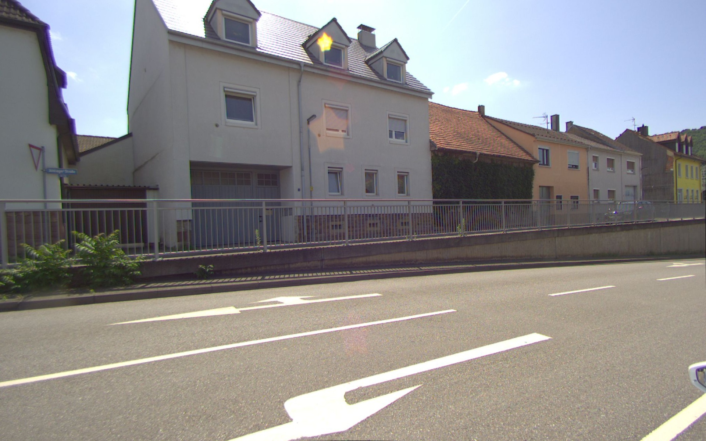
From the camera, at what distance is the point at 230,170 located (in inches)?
637

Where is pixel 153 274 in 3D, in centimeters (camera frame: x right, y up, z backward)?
(-442, -107, -789)

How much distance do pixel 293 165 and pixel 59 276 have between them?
10.3 metres

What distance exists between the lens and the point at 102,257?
24.0 feet

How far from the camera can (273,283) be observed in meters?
8.35

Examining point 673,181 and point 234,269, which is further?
point 673,181

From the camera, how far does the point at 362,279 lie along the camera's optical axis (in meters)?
9.59

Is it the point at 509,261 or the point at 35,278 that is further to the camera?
the point at 509,261

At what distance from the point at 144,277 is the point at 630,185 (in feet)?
154

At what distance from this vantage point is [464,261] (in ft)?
44.0

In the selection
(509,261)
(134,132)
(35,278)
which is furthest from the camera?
(134,132)

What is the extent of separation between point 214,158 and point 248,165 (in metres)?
1.58

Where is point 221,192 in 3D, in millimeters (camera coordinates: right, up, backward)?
(-5885, 1306, -15941)

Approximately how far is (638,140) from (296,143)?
52.4 m

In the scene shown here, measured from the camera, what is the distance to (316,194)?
16.9 meters

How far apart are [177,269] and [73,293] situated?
1.87 m

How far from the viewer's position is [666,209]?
2425 centimetres

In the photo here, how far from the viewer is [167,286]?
769 centimetres

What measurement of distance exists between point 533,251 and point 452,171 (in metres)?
7.70

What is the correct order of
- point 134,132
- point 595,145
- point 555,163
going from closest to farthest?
1. point 134,132
2. point 555,163
3. point 595,145

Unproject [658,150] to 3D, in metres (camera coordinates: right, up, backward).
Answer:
(39.15, 9.03, -46.78)

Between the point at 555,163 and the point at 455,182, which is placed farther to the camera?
the point at 555,163

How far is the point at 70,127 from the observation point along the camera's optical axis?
1189cm
